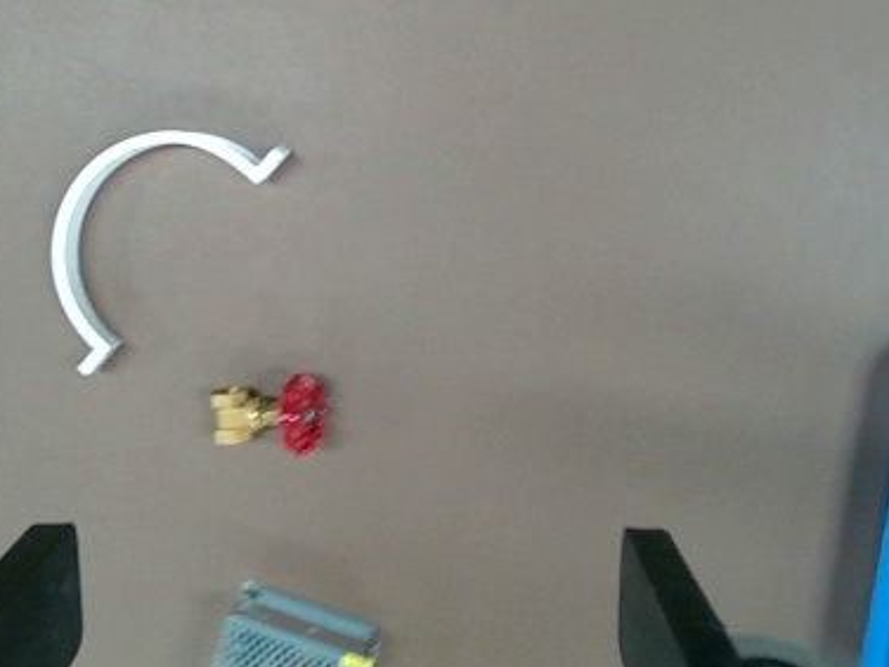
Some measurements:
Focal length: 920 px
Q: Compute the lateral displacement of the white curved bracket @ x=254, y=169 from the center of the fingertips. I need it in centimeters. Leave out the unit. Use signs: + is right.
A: -8.9
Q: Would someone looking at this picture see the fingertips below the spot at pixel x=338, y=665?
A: no
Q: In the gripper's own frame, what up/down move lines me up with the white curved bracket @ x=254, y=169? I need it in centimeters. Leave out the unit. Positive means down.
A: -6.5
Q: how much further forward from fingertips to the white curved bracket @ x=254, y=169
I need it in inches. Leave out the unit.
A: 17.2
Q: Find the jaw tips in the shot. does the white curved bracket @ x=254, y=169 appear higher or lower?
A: higher
